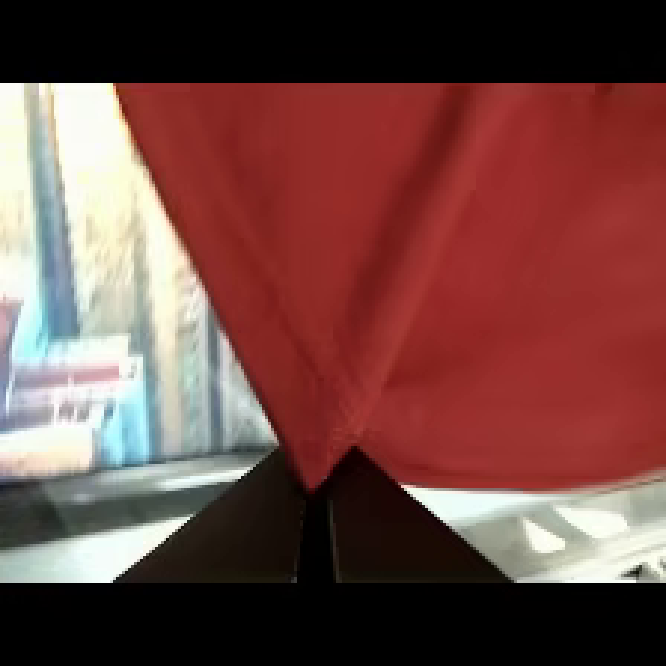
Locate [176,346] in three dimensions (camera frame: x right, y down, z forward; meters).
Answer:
(-0.067, 0.001, 0.358)

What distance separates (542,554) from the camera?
20.23 inches

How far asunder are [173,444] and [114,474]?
0.108 ft

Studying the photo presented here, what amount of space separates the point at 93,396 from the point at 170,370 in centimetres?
4.0

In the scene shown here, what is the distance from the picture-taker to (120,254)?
0.330 meters

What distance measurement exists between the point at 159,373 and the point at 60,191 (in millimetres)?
99

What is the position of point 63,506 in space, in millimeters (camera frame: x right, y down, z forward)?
(-121, 80, 351)

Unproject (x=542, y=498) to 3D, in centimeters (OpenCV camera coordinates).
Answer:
(16.2, 10.7, 49.9)

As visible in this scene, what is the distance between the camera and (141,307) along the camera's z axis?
0.343 m

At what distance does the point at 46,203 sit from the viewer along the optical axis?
1.014ft

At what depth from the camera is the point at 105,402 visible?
1.146ft

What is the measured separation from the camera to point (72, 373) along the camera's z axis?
1.106ft

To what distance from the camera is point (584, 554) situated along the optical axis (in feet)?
1.752

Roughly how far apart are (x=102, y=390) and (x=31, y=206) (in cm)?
9.3

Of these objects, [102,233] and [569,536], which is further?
[569,536]

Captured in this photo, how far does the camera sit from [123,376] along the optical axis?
1.147 feet

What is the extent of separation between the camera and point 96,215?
0.319 meters

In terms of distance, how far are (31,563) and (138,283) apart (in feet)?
0.483

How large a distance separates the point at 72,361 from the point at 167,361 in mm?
46
